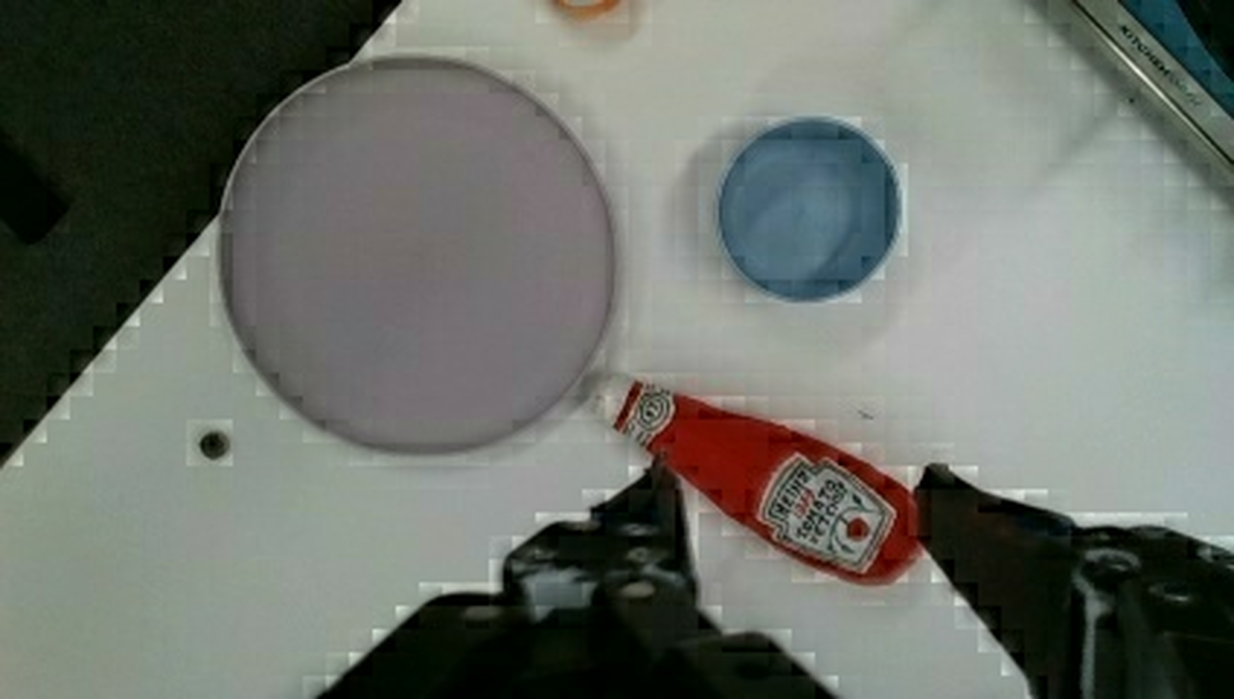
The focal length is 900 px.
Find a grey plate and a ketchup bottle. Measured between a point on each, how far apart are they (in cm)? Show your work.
Grey plate: pixel (414, 249), depth ~ 56.6 cm
Ketchup bottle: pixel (763, 482), depth ~ 54.0 cm
Difference across the image ~ 25.9 cm
Depth difference = 56.6 - 54.0 = 2.6 cm
Total distance = sqrt(difference across the image**2 + depth difference**2) = sqrt(25.9**2 + 2.6**2) = 26.0 cm
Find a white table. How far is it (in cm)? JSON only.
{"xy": [1020, 336], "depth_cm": 59.4}
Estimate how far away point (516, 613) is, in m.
0.107
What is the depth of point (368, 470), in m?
0.577
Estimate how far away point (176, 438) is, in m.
0.570
